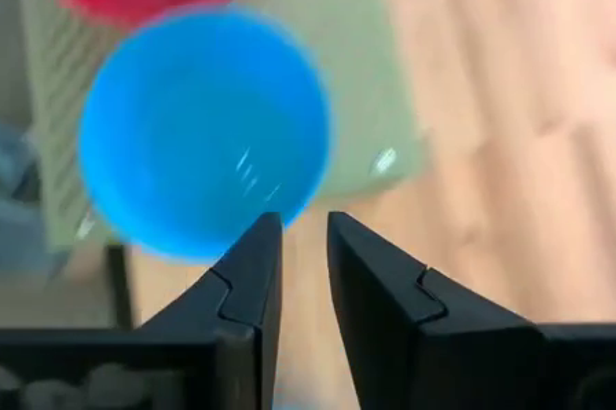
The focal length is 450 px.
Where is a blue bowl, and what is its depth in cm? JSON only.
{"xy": [205, 142], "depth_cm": 23.9}
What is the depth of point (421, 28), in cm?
39.5
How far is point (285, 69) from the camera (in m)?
0.214
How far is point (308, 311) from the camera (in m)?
0.367
